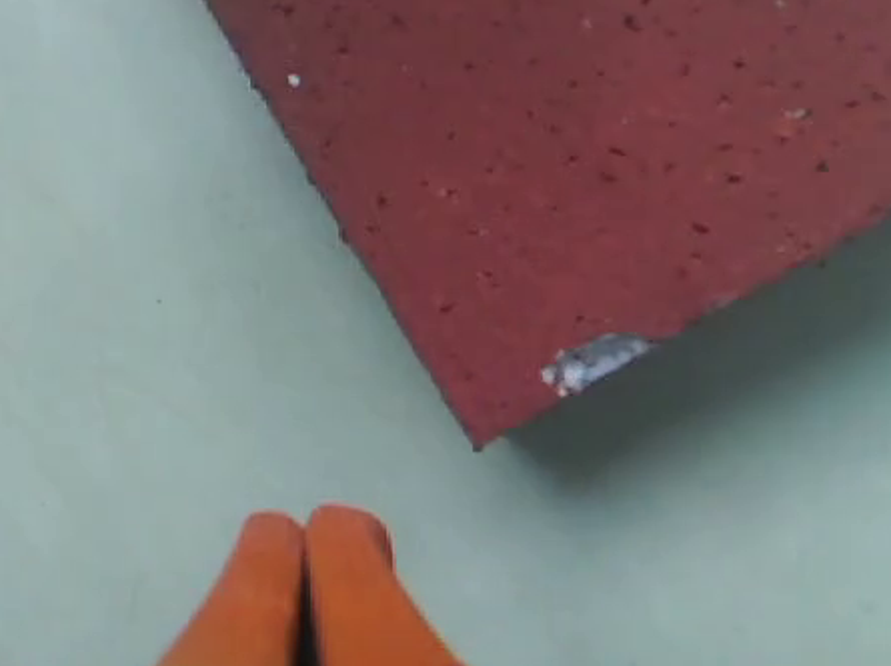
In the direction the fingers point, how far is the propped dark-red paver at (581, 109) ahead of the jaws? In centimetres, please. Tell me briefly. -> 6.1cm forward.
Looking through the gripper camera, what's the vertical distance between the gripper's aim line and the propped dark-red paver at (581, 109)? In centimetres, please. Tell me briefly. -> Move 4.8cm up.
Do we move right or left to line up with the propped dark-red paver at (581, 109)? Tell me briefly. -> Confirmed: right.
